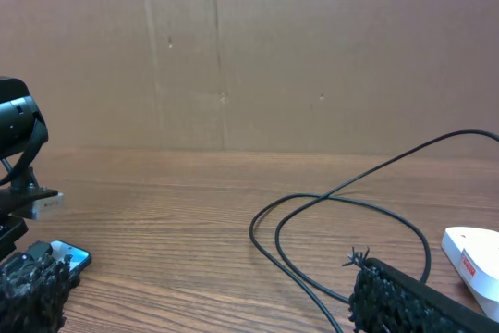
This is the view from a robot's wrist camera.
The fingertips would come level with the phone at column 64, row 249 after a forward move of 0.22 metres.
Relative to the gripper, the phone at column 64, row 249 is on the left.
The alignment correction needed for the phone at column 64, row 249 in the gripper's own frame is 0.19 metres to the left and 0.18 metres down.
